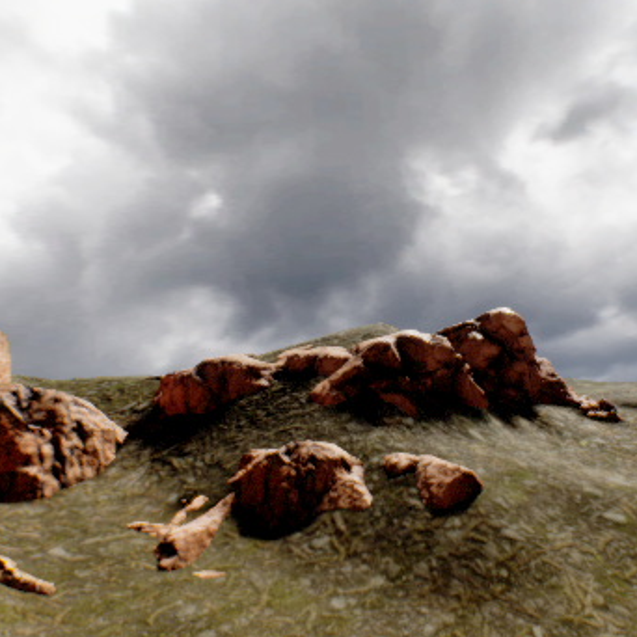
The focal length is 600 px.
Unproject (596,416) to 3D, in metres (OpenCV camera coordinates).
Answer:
(21.72, 7.61, 44.48)

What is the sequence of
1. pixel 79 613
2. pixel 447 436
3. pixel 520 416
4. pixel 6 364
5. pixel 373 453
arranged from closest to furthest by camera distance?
pixel 79 613 < pixel 373 453 < pixel 447 436 < pixel 520 416 < pixel 6 364

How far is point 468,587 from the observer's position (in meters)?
23.7

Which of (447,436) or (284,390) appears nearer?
(447,436)

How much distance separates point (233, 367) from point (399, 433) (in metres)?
13.9

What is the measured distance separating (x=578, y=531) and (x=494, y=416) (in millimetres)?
13218

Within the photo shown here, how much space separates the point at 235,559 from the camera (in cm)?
2735

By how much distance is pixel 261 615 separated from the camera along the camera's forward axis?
23.6 m

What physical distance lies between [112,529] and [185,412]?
12893 mm

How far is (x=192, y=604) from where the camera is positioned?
24391mm

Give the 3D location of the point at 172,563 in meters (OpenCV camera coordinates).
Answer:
(-5.78, 10.10, 27.15)

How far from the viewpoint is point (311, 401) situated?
38.7 m

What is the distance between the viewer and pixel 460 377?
129 ft

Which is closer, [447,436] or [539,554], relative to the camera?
[539,554]

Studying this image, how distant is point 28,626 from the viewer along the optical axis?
22427mm

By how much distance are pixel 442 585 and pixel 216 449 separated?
1753cm

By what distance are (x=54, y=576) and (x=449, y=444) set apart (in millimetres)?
19343

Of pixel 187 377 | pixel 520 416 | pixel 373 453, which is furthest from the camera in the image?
pixel 187 377

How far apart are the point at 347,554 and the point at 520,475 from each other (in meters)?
9.92

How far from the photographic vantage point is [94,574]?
2650 cm

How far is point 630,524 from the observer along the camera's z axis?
2691 cm

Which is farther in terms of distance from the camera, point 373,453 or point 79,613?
point 373,453

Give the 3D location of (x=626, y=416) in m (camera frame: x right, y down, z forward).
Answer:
(24.56, 7.80, 45.18)
